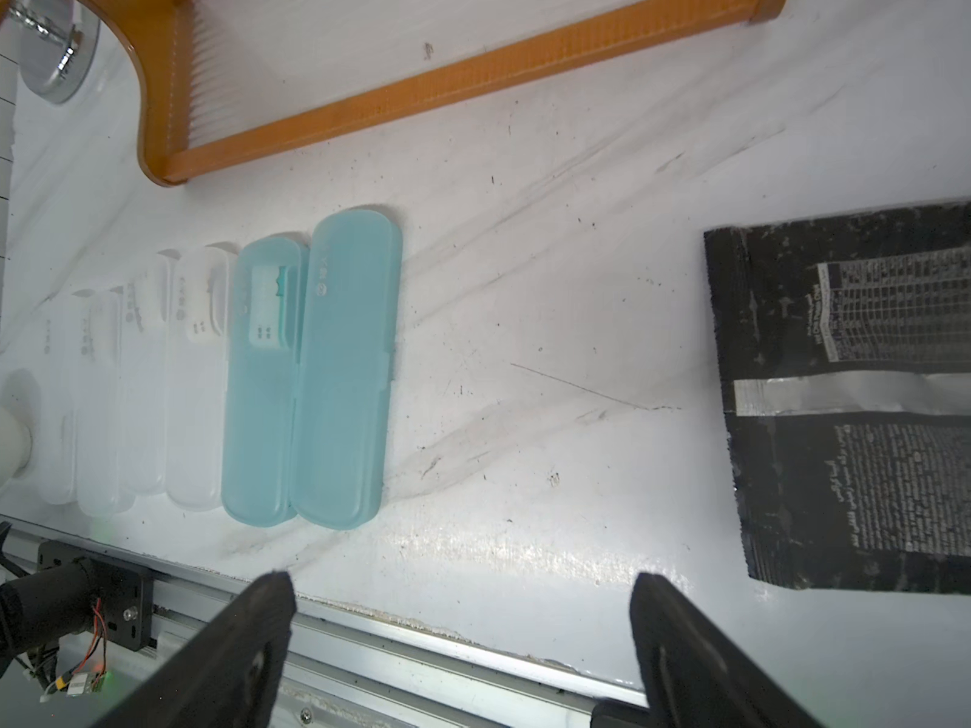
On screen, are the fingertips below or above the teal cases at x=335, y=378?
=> below
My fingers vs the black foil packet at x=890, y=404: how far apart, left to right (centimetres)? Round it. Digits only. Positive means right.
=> 18
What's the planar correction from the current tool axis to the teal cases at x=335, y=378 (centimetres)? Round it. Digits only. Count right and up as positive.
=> (-10, -5)
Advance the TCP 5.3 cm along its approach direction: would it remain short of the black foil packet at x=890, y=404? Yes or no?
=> yes
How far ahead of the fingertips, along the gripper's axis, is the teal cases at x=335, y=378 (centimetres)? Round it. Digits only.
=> 20
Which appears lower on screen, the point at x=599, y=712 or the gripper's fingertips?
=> the point at x=599, y=712
